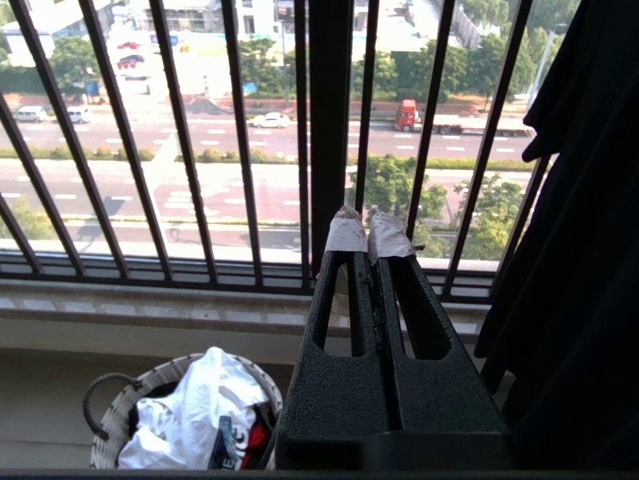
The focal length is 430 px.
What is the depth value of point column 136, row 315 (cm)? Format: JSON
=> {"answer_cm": 118.3}
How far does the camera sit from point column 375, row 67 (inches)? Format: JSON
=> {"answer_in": 32.0}
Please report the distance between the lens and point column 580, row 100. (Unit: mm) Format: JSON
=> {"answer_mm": 478}
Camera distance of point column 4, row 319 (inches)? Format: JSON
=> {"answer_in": 49.0}
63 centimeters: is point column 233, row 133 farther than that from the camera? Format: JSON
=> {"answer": true}
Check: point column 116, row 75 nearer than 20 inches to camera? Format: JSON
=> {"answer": false}
